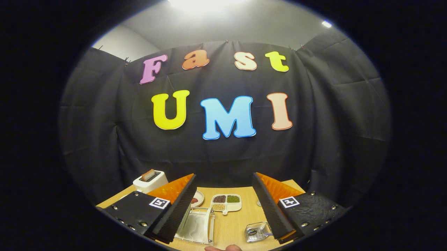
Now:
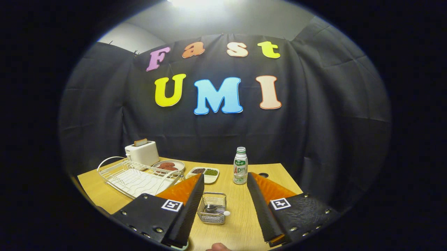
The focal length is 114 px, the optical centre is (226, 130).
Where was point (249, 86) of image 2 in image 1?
[261, 105]
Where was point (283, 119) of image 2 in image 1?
[293, 138]
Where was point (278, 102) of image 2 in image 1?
[290, 121]
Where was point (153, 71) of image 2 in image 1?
[149, 84]
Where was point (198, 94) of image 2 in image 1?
[207, 116]
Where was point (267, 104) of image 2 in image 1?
[279, 124]
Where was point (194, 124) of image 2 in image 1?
[203, 149]
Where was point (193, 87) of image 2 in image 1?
[199, 107]
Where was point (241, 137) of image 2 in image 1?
[254, 159]
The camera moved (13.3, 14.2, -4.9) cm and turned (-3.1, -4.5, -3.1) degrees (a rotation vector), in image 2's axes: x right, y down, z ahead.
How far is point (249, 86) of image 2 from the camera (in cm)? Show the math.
In image 1: (261, 105)
Lens distortion: too large to triangulate
Estimated depth ≈ 73.2 cm
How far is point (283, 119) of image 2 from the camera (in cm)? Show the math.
In image 1: (293, 138)
Lens distortion: too large to triangulate
Estimated depth ≈ 72.9 cm
